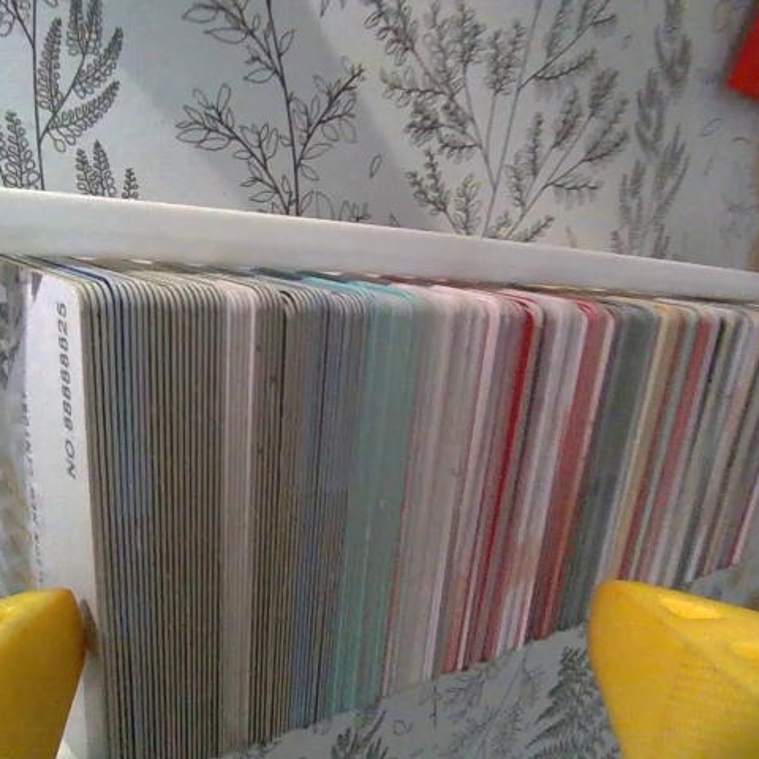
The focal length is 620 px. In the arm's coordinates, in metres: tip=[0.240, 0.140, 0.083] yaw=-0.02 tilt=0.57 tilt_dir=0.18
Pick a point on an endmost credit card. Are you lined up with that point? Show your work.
Endmost credit card: pixel (59, 475)
Spot straight below the gripper: (294, 570)
Offset right in the image ≈ -0.031 m
Offset up in the image ≈ 0.020 m
Image right, in the arm's axes = (cos(yaw), sin(yaw)) = (cos(-0.02), sin(-0.02)) = (1.000, -0.020)
Image up, in the arm's axes = (-sin(yaw), cos(yaw)) = (0.020, 1.000)
Move = offset right · image right + offset up · image up = -0.031 · (1.000, -0.020) + 0.020 · (0.020, 1.000) = (-0.031, 0.021) m
Target = tip + move = (0.240, 0.140) + (-0.031, 0.021) = (0.209, 0.161) m
Distance to move = √((-0.031)² + 0.021²) = 0.037 m
Lined up (within 0.02 m)? 0.037 ≥ 0.02, so no
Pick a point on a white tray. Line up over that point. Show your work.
White tray: pixel (293, 234)
Spot straight below the gripper: (294, 570)
Offset right in the image ≈ 0.012 m
Offset up in the image ≈ 0.053 m
Image right, in the arm's axes = (cos(yaw), sin(yaw)) = (cos(-0.02), sin(-0.02)) = (1.000, -0.020)
Image up, in the arm's axes = (-sin(yaw), cos(yaw)) = (0.020, 1.000)
Move = offset right · image right + offset up · image up = 0.012 · (1.000, -0.020) + 0.053 · (0.020, 1.000) = (0.013, 0.053) m
Target = tip + move = (0.240, 0.140) + (0.013, 0.053) = (0.253, 0.193) m
Distance to move = √(0.013² + 0.053²) = 0.055 m
Already lined up (within 0.02 m)? 0.055 ≥ 0.02, so no
